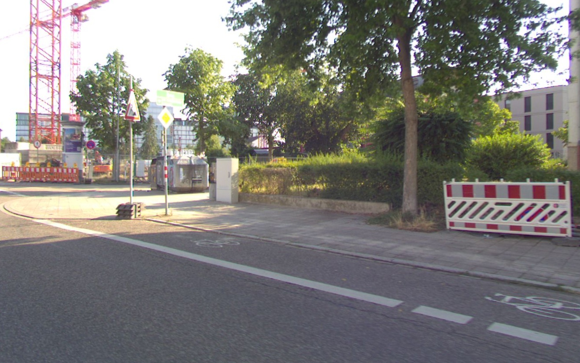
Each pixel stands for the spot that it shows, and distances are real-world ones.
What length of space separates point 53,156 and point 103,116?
927 cm

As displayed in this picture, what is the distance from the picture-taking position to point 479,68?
33.0 ft

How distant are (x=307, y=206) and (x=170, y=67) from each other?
1427 cm

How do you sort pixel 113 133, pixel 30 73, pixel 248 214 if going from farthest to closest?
pixel 30 73 → pixel 113 133 → pixel 248 214

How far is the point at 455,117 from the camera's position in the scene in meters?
14.6

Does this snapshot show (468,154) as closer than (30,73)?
Yes

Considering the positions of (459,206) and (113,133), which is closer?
(459,206)

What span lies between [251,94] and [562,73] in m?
28.4

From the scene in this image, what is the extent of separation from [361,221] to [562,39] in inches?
216

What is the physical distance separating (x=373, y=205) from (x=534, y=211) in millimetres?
3759

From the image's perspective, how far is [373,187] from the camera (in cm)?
1156

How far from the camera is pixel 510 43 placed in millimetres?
9432

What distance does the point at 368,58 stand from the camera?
35.2ft

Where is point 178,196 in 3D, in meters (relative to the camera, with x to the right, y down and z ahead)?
(-4.51, 0.59, 17.62)

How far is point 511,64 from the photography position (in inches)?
376

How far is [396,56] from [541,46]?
9.97 ft

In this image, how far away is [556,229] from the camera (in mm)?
7986

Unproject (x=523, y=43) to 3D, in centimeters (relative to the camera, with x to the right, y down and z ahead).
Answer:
(530, -304, 996)

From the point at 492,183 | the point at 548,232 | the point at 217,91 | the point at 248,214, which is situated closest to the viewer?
the point at 548,232

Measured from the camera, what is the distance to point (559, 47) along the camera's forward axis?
33.8 ft

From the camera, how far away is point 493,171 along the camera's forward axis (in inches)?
970

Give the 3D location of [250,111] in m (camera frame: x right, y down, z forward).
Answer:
(-3.18, -5.43, 34.74)
